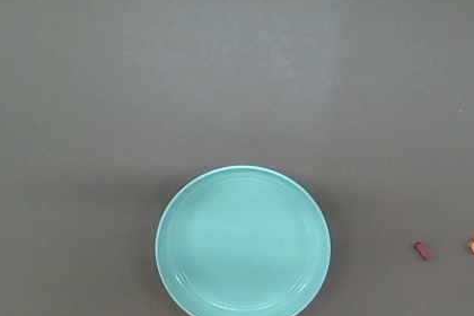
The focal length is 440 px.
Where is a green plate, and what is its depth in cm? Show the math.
Location: (243, 247)
Edge pixels: (156, 248), (330, 248)
Span in the image = 330 - 156 = 174 px
True span ≈ 19.6 cm
Distance = focal length × true span / span in the image = 440 × 19.6 / 174 = 49.6 cm
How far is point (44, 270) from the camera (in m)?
0.522
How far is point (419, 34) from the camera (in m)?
0.467
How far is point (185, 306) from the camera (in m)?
0.510
